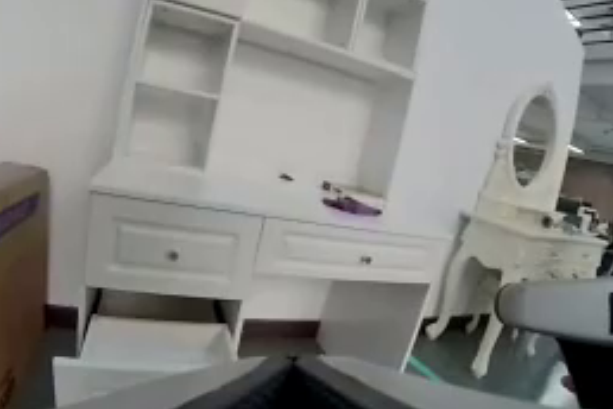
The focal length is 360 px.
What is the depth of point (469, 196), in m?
1.851
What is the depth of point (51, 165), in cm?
111.7
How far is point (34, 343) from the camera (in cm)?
104.8
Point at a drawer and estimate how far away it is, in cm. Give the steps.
Position in the image: (141, 246)
Edges: (90, 240), (255, 256)
Apparent span = √((255 − 90)² + (256 − 240)²) = 166 px
True span ≈ 37.0 cm
Distance = focal length × true span ÷ apparent span = 360 × 37.0 ÷ 166 = 80.2 cm
